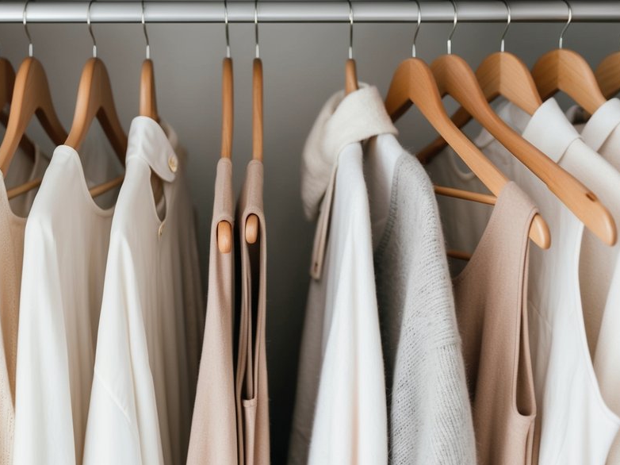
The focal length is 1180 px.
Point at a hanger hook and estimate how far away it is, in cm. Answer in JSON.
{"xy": [350, 28], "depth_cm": 118.5}
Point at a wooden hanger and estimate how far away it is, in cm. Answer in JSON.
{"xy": [227, 136], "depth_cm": 111.8}
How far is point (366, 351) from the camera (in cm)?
99.8
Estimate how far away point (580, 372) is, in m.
0.970
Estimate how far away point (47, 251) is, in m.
0.983
